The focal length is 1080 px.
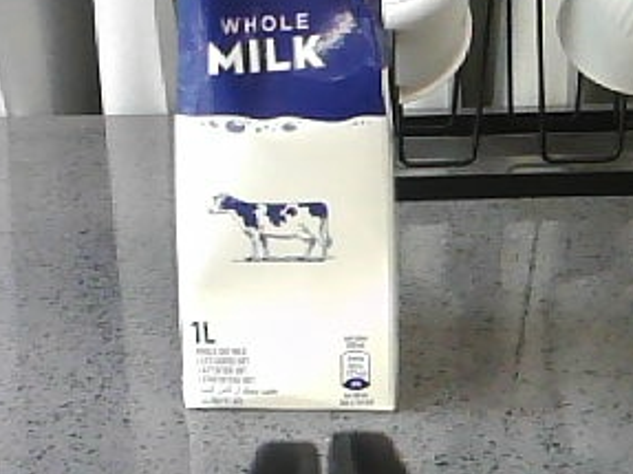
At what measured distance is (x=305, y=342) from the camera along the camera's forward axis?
0.365m

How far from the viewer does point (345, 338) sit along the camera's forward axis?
0.364 m

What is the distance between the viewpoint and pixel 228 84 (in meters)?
0.326

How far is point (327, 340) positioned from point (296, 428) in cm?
3.2

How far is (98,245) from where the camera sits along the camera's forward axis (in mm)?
536

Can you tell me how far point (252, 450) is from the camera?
1.174ft

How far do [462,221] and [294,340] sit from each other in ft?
0.675

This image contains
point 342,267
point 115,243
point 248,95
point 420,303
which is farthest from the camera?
point 115,243

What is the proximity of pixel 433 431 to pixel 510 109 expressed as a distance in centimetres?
36.1

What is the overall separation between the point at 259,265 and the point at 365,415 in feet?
0.221

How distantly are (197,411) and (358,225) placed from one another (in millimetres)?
92

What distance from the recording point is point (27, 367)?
418 millimetres

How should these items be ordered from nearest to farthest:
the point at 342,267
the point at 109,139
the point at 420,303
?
the point at 342,267 → the point at 420,303 → the point at 109,139

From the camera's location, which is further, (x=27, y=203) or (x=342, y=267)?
(x=27, y=203)

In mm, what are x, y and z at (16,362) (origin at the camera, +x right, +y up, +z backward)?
(-116, -49, -422)

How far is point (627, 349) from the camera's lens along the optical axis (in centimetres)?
41.5

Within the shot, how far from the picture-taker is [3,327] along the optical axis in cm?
45.2

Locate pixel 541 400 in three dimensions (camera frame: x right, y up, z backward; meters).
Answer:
(0.080, -0.058, -0.382)

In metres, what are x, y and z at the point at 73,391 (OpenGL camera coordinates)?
(-0.089, -0.057, -0.401)

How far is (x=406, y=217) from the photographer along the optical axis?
0.559m

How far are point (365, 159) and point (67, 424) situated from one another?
14.1 centimetres

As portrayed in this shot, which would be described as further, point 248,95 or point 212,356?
point 212,356

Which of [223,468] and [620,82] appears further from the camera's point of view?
[620,82]
